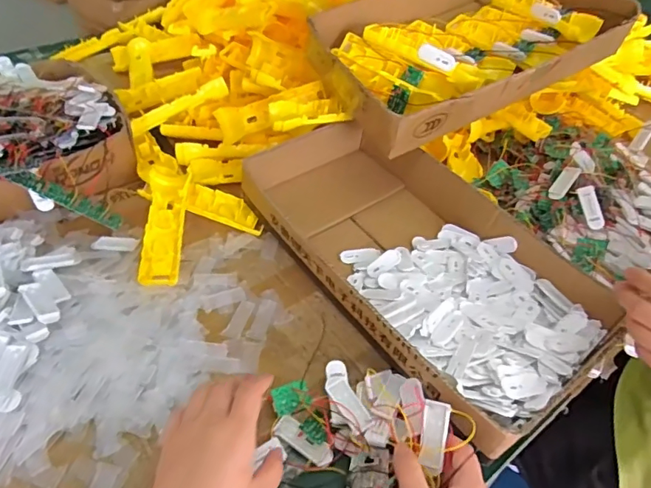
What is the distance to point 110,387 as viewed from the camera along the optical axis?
0.444 metres

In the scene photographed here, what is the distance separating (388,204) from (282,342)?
25.2 centimetres

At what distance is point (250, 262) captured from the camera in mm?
592

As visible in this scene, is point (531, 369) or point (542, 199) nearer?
point (531, 369)

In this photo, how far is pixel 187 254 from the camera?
590 millimetres

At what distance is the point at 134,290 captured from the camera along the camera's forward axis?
1.735 feet

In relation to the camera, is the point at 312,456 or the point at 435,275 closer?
the point at 312,456

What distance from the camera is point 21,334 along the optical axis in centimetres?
45.8

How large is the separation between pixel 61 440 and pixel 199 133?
460 millimetres

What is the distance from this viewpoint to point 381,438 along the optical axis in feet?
1.376

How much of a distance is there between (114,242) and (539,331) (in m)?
0.498

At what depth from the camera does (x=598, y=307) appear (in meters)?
0.518

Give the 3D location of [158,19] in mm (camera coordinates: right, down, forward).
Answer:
(-362, -486, 1045)

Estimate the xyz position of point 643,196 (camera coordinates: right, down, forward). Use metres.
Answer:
(0.475, -0.071, 0.723)

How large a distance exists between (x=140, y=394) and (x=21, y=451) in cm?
10.3

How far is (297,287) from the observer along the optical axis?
568 mm

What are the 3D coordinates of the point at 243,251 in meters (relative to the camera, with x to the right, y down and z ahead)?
(-0.102, 0.009, 0.605)

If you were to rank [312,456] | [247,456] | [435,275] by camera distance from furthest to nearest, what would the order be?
[435,275], [312,456], [247,456]

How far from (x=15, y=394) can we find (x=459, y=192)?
0.522m

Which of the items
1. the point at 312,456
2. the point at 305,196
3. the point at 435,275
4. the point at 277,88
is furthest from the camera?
the point at 277,88

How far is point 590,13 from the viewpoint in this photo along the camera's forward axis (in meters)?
0.666

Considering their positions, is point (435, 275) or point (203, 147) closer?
point (435, 275)

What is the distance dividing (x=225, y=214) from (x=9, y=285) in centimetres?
25.3
